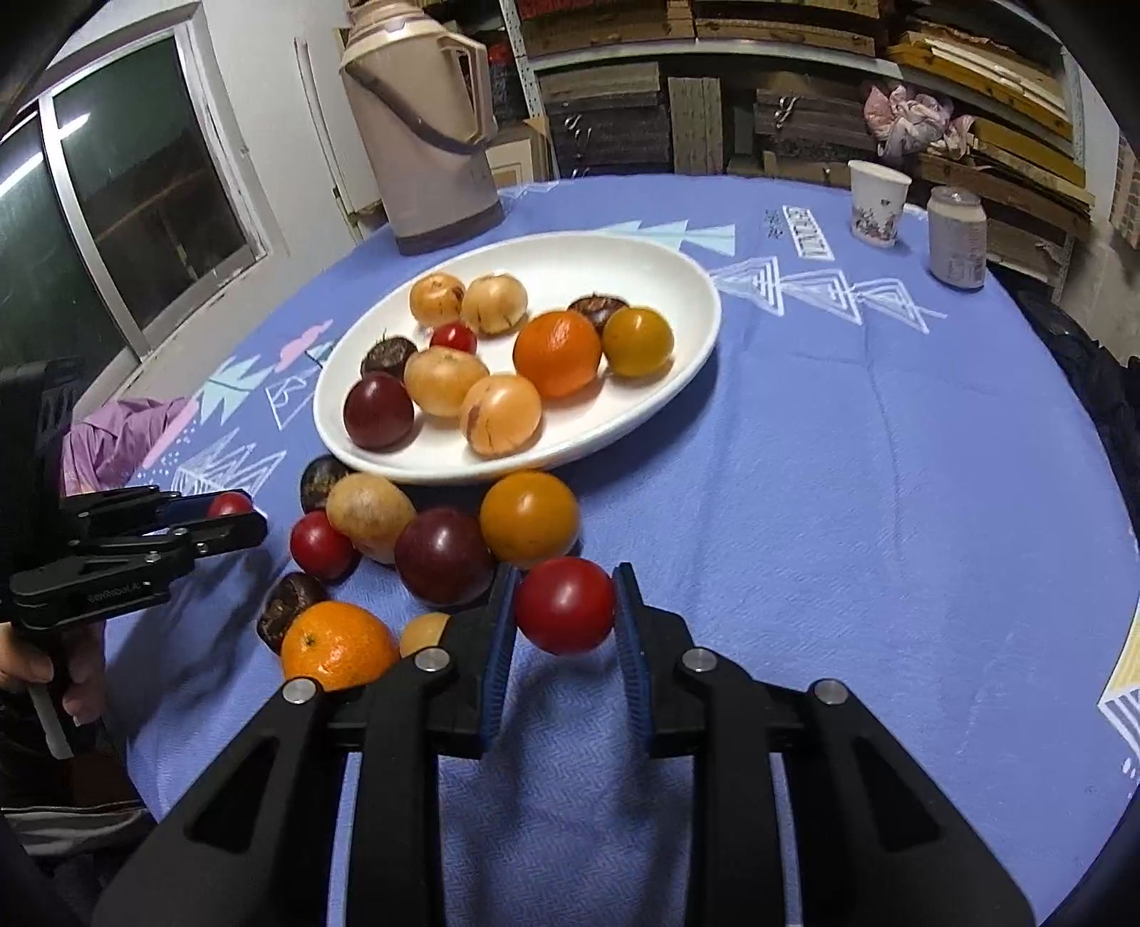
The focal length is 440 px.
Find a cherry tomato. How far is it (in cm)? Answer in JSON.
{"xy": [563, 603], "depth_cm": 10.7}
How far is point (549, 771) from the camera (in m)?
0.121
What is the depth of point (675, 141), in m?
1.049
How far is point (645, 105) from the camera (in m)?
0.966
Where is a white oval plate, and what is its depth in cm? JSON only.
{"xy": [560, 268], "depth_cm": 32.5}
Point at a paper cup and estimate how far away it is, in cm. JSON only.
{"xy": [876, 188], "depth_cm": 28.0}
